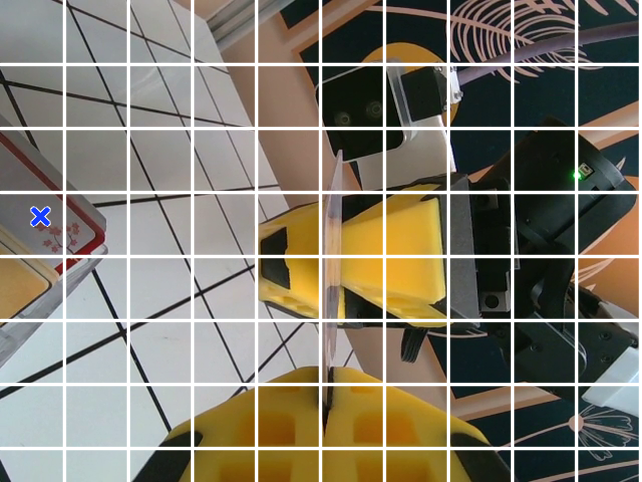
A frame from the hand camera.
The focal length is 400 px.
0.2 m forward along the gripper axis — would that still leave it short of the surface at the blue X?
no
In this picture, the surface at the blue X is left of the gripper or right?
left
